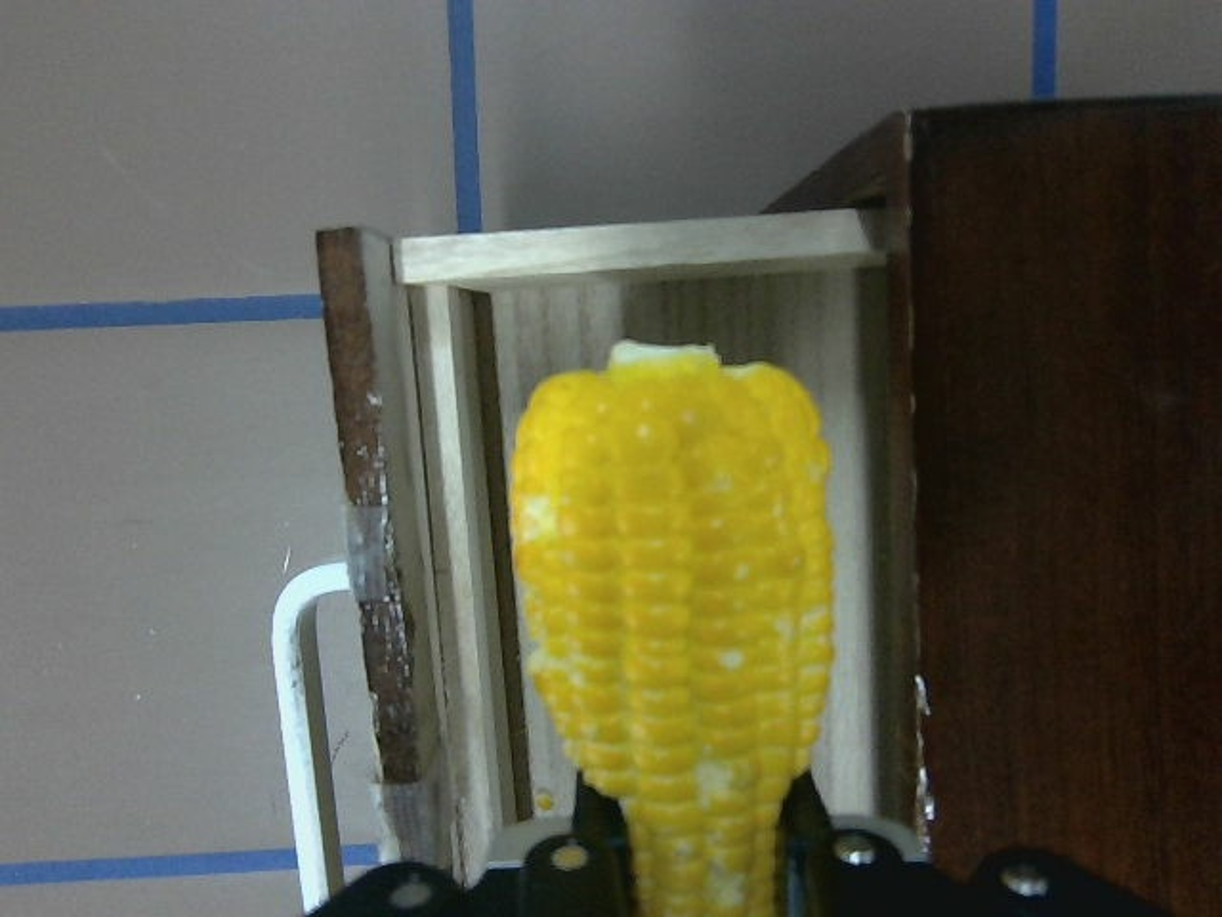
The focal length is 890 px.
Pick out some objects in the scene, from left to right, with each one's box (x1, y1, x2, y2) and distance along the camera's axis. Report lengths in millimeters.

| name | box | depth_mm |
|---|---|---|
| wooden drawer | [319, 97, 1222, 913] | 162 |
| dark brown wooden cabinet | [773, 97, 1222, 915] | 162 |

